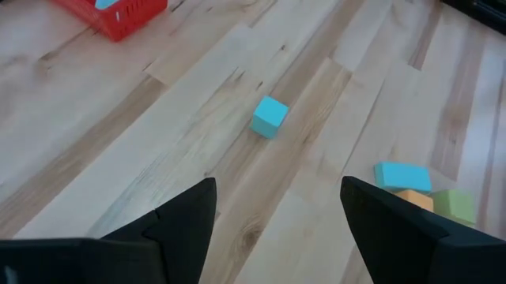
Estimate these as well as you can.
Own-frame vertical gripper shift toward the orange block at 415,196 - down
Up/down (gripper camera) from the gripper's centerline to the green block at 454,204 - down
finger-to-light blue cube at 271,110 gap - 6.8 inches
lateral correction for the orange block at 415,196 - right
